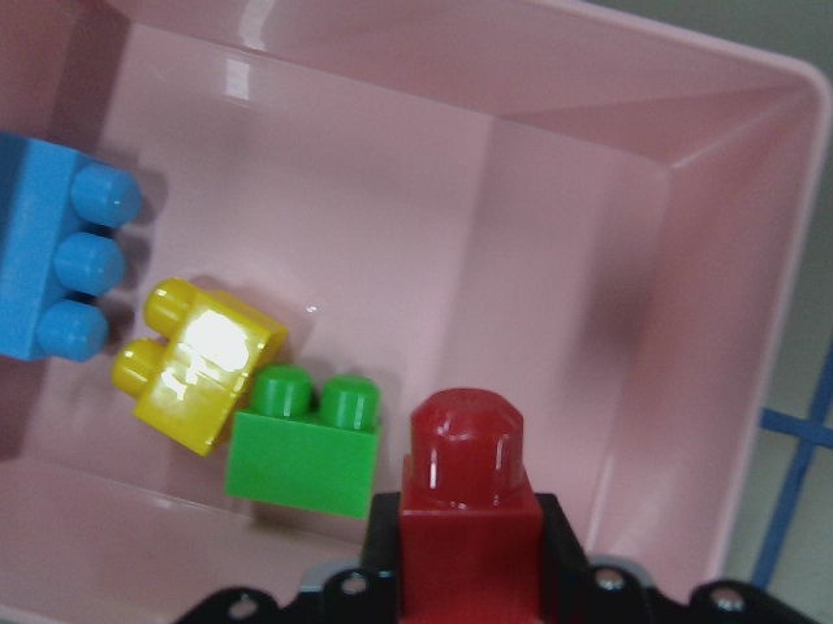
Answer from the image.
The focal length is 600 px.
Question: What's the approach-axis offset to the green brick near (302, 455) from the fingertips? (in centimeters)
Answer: Around 10.2 cm to go.

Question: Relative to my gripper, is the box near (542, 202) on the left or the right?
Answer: Right!

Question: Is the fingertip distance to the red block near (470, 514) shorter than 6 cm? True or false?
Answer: true

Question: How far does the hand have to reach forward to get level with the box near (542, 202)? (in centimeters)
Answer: Still 14.0 cm.

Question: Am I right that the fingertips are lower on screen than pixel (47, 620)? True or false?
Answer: False.

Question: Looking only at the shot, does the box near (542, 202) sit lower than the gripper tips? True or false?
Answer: False.

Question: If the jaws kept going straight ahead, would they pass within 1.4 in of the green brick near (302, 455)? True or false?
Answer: false

